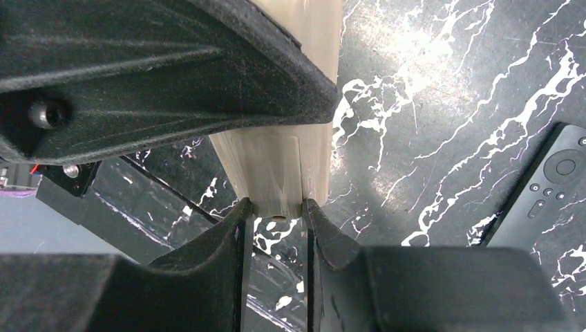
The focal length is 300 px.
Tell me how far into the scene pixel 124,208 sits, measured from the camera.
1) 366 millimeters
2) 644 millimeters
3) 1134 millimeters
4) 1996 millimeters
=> 1
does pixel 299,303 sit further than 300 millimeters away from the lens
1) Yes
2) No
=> 1
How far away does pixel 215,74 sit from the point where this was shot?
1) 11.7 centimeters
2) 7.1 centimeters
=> 2
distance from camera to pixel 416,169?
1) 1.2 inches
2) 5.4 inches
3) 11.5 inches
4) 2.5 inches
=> 3
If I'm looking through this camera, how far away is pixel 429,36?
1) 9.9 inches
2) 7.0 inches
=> 1
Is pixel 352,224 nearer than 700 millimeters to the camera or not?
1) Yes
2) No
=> 1
